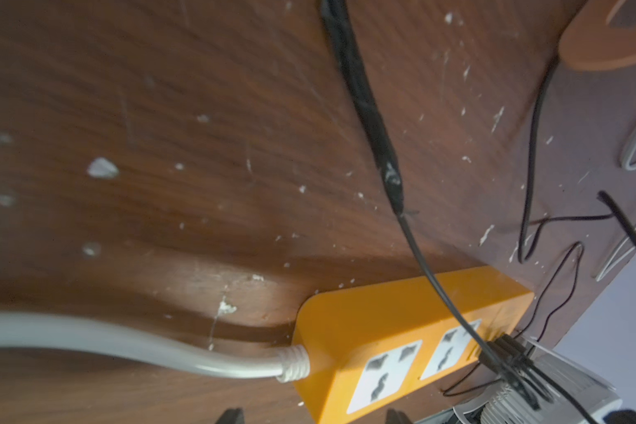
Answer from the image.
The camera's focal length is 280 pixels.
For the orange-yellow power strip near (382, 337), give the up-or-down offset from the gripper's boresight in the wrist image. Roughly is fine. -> 8mm up
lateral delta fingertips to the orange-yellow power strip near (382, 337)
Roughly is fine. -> 28mm to the right
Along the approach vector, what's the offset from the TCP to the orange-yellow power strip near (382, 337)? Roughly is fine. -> 22mm
